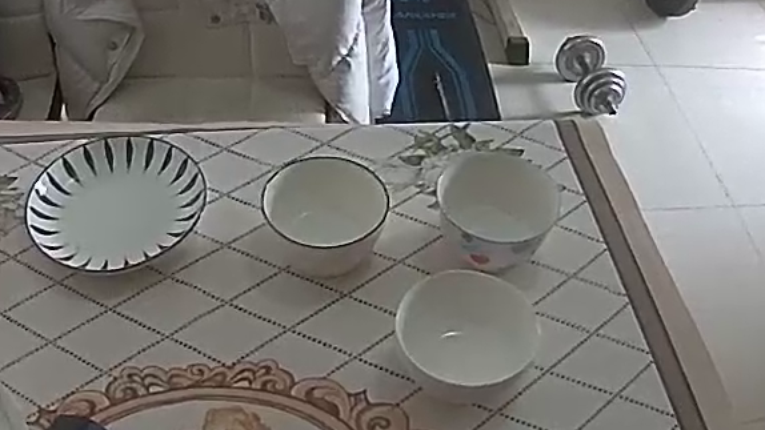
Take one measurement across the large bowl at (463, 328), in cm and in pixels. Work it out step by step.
Real span ≈ 12.3 cm
Edges: (396, 336), (539, 336)
Span in pixels = 539 − 396 = 143 px
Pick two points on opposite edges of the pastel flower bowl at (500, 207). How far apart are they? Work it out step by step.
Real span ≈ 11.9 cm
Edges: (441, 173), (541, 242)
Span in pixels = √((541 − 441)² + (242 − 173)²) = 121 px
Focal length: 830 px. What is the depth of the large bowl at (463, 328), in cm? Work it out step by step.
Distance from the camera = focal length × real span ÷ span in pixels = 830 × 12.3 ÷ 143 = 71.4 cm
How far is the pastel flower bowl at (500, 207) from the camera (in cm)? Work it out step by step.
Distance from the camera = focal length × real span ÷ span in pixels = 830 × 11.9 ÷ 121 = 81.6 cm
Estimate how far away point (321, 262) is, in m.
0.726
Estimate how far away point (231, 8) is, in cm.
128.6
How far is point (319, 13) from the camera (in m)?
1.264
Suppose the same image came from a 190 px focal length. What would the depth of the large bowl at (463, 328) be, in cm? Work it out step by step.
Distance from the camera = focal length × real span ÷ span in pixels = 190 × 12.3 ÷ 143 = 16.3 cm
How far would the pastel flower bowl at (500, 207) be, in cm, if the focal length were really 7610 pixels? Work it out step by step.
Distance from the camera = focal length × real span ÷ span in pixels = 7610 × 11.9 ÷ 121 = 748.4 cm
